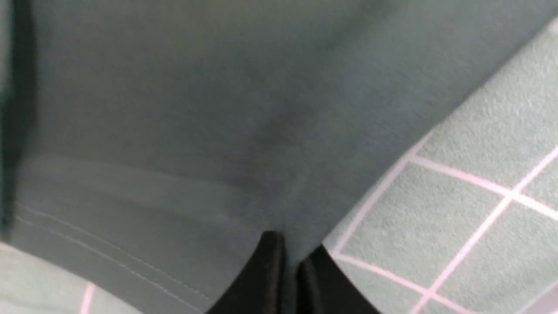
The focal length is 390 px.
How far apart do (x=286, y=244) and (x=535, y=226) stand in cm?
8.6

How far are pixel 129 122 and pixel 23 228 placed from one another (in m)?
0.06

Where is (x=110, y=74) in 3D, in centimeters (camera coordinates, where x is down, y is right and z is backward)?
(-2.4, -4.7, -10.8)

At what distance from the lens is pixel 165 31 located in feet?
0.34

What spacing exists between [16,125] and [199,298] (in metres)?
0.08

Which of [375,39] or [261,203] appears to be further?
[261,203]

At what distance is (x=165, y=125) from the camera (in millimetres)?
116

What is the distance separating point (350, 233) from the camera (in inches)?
5.32

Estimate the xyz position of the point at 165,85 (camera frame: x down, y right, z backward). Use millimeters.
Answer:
(-21, -32, -110)

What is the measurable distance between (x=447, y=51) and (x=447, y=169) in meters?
0.04

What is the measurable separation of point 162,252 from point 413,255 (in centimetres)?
8.8

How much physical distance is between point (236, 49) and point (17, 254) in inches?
4.29

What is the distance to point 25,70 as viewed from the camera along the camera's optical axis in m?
0.11

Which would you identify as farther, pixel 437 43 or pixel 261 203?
pixel 261 203

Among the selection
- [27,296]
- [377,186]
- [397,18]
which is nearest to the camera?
[397,18]

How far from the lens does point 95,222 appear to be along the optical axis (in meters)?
0.13

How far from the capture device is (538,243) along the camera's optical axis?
5.25 inches

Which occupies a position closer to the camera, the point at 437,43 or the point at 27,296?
the point at 437,43

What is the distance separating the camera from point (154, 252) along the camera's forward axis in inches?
5.45

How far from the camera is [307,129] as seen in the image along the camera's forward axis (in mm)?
116

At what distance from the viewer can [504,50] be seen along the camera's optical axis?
4.09 inches

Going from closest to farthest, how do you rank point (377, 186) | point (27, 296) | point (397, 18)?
point (397, 18)
point (377, 186)
point (27, 296)

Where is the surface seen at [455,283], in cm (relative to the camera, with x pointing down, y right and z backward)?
(4.4, 6.3, -14.3)
